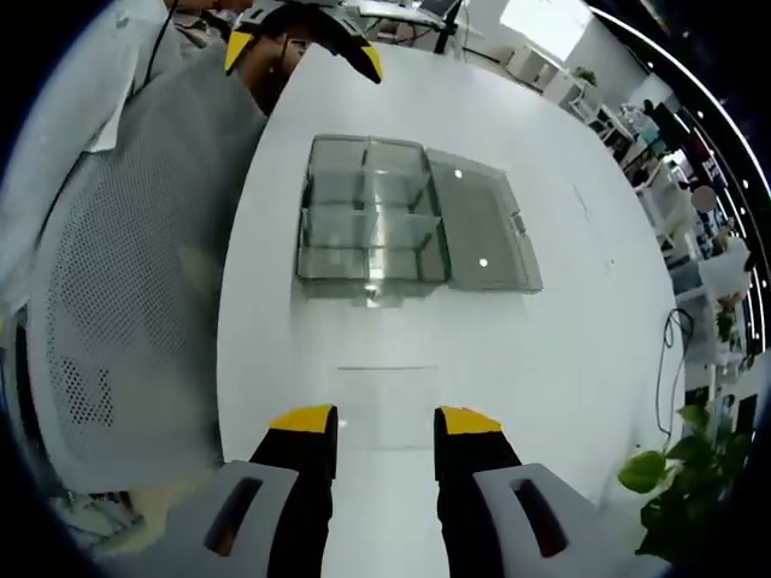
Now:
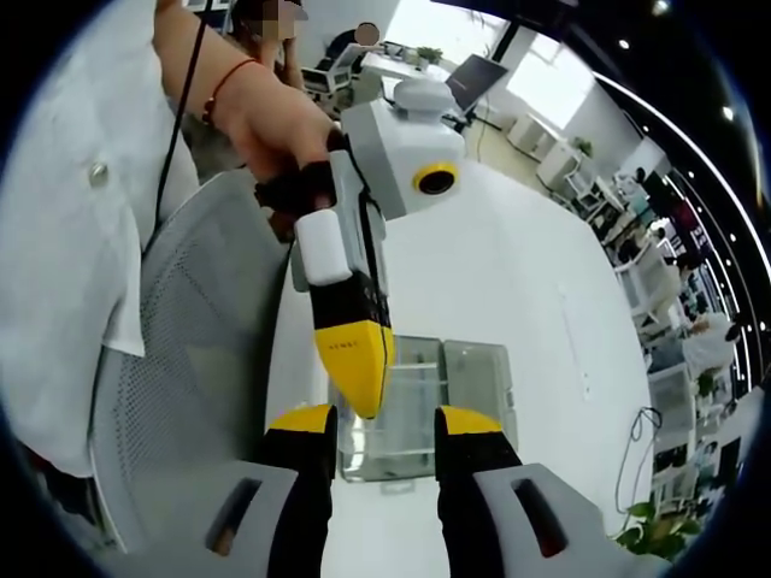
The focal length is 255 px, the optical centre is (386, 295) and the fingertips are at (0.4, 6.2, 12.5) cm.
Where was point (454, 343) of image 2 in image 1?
[441, 155]
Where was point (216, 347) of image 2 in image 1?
[185, 181]
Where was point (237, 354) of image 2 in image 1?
[206, 195]
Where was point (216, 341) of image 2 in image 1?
[186, 176]
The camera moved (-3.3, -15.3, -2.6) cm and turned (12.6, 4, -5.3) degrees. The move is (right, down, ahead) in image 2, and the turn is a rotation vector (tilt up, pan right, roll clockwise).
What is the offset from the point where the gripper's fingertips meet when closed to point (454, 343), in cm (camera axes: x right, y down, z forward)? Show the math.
Match in image 1: (441, 155)
Lens distortion: too large to triangulate
Depth ≈ 30.8 cm
Right of the camera ≈ 8.5 cm
Down from the camera ≈ 6.1 cm
From the fingertips = (right, down, depth) − fingertips = (8.5, 6.1, 30.8) − (0.4, 6.2, 12.5) = (8.1, -0.1, 18.3) cm
Would the fingertips close on that exact spot? no
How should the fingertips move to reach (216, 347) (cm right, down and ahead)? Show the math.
Match in image 1: (185, 181)
Lens distortion: too large to triangulate
Depth ≈ 21.4 cm
Right of the camera ≈ -17.3 cm
Down from the camera ≈ 5.3 cm
From the fingertips = (right, down, depth) − fingertips = (-17.3, 5.3, 21.4) − (0.4, 6.2, 12.5) = (-17.7, -0.9, 8.9) cm
Would the fingertips close on that exact spot? no
